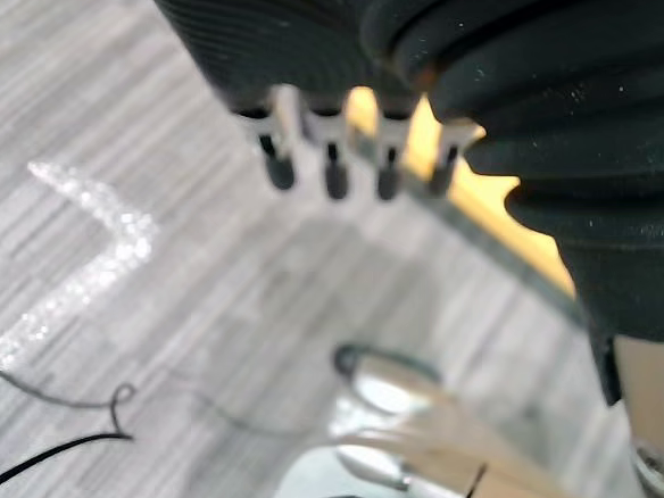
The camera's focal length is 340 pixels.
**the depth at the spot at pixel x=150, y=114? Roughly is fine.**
around 26 inches

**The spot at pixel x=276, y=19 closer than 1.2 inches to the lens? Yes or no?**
no

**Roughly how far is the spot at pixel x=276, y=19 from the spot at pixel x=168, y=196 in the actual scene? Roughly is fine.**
around 24 inches

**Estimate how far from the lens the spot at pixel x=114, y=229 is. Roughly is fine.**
around 23 inches

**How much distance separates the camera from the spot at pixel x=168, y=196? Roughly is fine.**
around 24 inches

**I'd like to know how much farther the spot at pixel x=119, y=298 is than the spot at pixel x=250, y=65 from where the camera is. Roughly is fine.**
around 19 inches

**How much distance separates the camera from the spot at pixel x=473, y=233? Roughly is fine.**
around 24 inches

